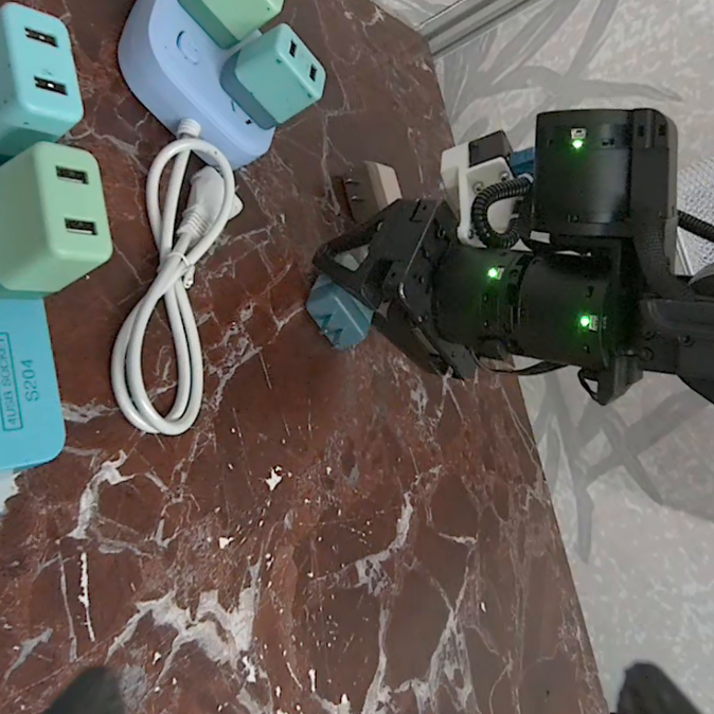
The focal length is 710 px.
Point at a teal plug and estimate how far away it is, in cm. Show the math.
Pixel: (273, 78)
Opposite edges: (242, 106), (308, 49)
Size in pixels = √((308 − 242)² + (106 − 49)²) = 87 px
Actual size ≈ 5.0 cm
Distance from the camera = focal length × actual size ÷ size in pixels = 710 × 5.0 ÷ 87 = 40.8 cm
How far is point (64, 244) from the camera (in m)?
0.242
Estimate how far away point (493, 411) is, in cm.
67.5
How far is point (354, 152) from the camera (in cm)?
59.3
